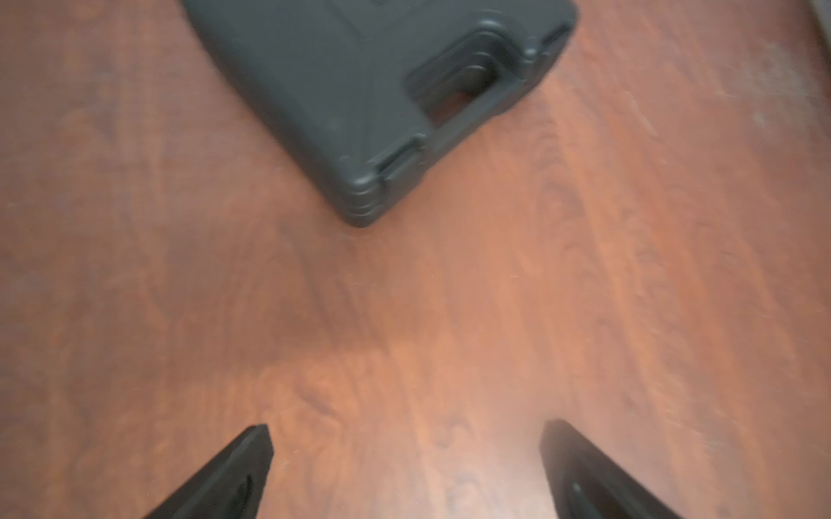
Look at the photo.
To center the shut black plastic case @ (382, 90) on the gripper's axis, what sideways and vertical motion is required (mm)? 18 millimetres left, 96 millimetres up
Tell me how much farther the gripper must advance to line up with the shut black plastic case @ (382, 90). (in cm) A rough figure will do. 15 centimetres
